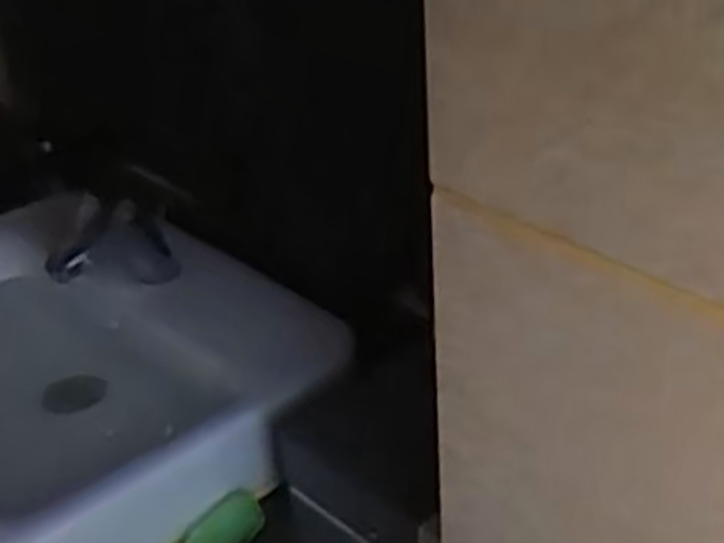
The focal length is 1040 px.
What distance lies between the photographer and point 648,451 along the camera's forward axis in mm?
467

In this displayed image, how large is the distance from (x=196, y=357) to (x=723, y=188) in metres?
0.804

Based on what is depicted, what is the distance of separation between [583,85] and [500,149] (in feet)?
0.218

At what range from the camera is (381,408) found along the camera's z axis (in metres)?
0.921

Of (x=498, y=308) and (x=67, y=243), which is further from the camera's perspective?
(x=67, y=243)

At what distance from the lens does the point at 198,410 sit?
3.581ft

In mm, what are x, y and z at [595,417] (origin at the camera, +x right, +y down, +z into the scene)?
(113, 71, 489)

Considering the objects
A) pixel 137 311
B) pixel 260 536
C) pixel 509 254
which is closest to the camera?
pixel 509 254

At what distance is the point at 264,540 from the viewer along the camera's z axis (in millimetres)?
980

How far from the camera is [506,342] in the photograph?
1.719 ft

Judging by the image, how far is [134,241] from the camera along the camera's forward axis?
1.184 meters

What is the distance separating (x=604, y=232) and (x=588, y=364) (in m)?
0.070

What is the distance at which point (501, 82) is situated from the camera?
18.06 inches

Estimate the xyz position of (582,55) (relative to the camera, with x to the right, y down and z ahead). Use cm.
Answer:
(8.7, -8.5, 40.8)

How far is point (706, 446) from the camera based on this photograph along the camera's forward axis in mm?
437

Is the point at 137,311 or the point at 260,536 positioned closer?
the point at 260,536

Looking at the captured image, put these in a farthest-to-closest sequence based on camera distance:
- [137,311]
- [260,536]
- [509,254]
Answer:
[137,311] > [260,536] > [509,254]

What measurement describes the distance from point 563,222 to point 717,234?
0.084m

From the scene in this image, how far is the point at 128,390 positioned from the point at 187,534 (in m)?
0.220

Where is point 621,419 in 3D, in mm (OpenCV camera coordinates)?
(121, 69, 473)

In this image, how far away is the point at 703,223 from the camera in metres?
0.397

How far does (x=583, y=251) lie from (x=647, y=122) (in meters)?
0.075

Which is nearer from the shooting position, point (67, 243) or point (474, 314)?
point (474, 314)
